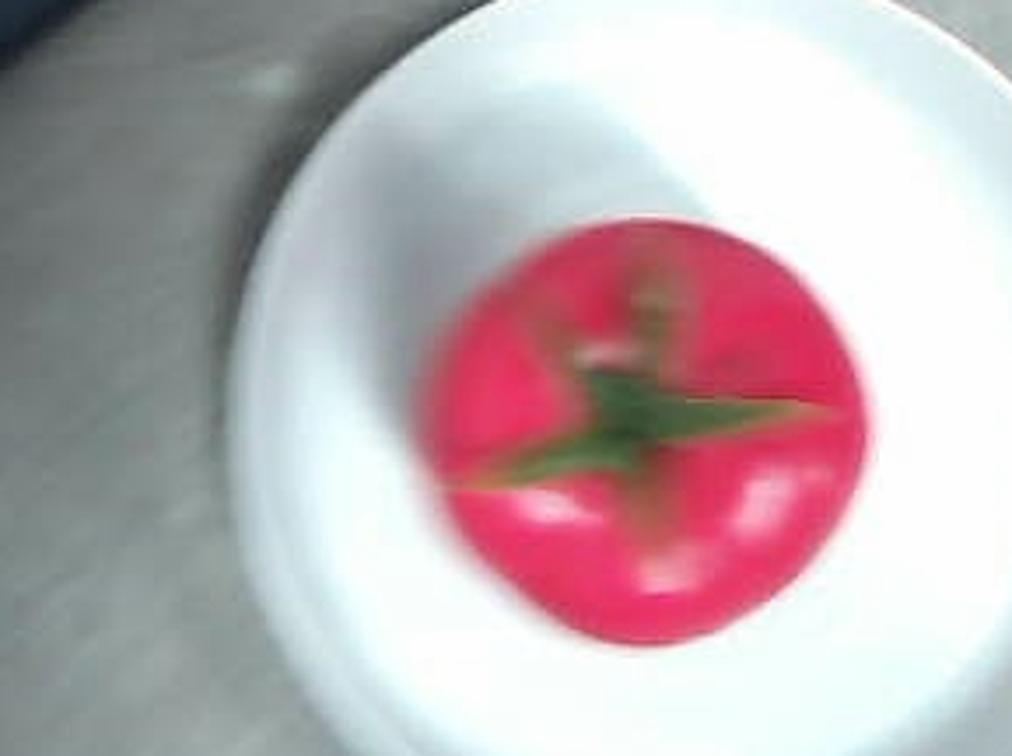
Input: would the tomato at <642, 407> be more than 1 inch across
True or false?
Output: true
